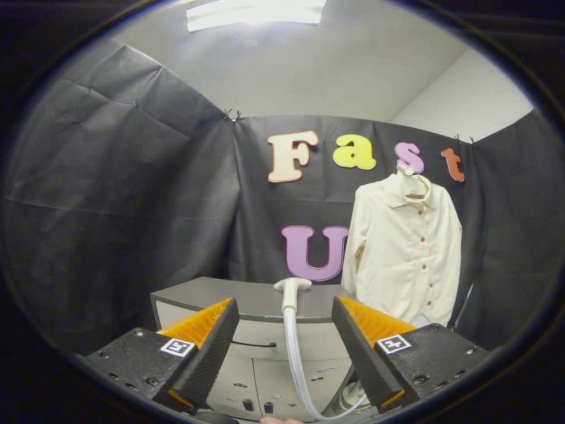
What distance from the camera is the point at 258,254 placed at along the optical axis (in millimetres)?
883

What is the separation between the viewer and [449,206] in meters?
0.507

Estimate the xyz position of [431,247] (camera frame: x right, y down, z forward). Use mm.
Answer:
(471, 124, 468)

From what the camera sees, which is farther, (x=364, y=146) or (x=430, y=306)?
(x=364, y=146)

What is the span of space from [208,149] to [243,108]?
5.411ft

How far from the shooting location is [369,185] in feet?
1.873

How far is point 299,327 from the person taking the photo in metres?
0.316

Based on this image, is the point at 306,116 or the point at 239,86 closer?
the point at 306,116

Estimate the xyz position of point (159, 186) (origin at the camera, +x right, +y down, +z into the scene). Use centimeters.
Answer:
(-42.2, -10.3, 56.4)

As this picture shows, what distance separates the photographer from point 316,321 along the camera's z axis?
0.317 metres

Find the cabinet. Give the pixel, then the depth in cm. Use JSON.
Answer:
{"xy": [255, 297], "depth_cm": 44.4}

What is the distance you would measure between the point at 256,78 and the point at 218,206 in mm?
1786

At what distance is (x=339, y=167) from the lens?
36.65 inches

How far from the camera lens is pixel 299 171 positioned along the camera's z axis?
927 mm

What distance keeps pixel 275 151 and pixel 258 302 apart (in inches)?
32.24

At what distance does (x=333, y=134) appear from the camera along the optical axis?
3.224 ft

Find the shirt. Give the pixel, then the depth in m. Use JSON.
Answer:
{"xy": [405, 253], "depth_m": 0.469}

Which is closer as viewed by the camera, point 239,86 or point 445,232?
point 445,232

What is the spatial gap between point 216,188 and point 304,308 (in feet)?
2.120
